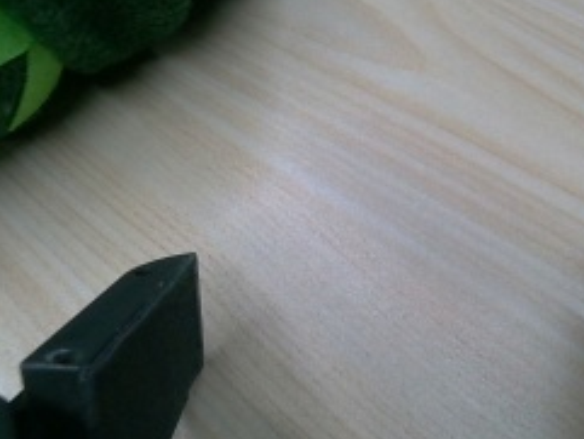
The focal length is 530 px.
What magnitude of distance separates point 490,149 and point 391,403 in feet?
0.218

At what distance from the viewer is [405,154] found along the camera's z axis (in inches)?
4.98

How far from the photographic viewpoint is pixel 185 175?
0.130 m

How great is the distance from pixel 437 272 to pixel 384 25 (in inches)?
3.13

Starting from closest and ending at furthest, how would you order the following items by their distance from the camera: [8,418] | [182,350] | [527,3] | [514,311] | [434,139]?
1. [8,418]
2. [182,350]
3. [514,311]
4. [434,139]
5. [527,3]

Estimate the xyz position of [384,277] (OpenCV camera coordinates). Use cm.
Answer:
(2.0, 1.2, 11.0)

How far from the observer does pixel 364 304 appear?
0.108 meters

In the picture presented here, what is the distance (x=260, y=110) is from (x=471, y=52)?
60 mm

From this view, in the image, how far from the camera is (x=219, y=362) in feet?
0.344

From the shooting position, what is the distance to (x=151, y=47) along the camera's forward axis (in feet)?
0.511

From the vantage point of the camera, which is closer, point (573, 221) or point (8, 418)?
point (8, 418)

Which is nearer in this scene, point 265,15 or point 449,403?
point 449,403

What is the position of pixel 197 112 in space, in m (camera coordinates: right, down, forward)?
(-0.024, -0.027, 0.140)

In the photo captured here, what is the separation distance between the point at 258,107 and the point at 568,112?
0.080m

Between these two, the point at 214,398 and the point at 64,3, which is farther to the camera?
the point at 64,3

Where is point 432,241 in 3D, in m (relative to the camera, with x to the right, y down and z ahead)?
(0.031, 0.005, 0.113)

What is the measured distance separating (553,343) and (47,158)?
12.4 centimetres

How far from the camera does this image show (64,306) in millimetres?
115

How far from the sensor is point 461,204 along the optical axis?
0.386 feet

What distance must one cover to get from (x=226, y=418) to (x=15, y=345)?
4.6cm

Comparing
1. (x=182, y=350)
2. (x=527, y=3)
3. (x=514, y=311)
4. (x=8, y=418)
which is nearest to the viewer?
(x=8, y=418)

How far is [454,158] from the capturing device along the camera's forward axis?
0.125 m

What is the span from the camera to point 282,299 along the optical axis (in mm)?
110
